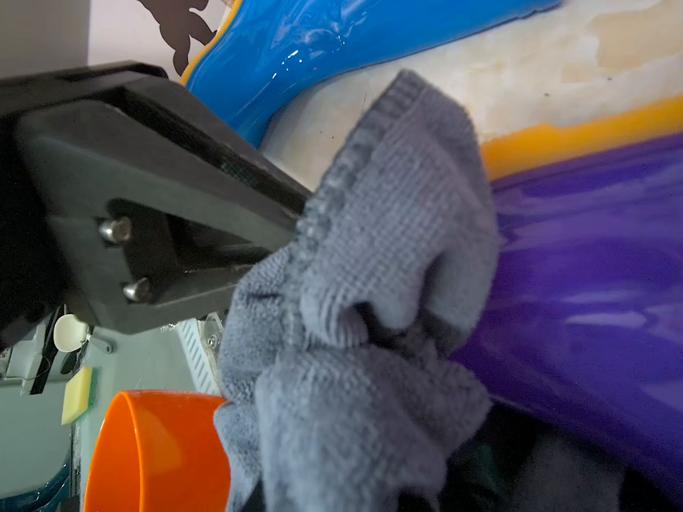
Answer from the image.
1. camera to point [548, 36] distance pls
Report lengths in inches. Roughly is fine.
About 5 inches.
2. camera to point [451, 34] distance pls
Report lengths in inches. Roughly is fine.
About 6 inches.
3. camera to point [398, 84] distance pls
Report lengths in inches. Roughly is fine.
About 2 inches.
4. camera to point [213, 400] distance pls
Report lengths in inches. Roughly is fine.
About 9 inches.
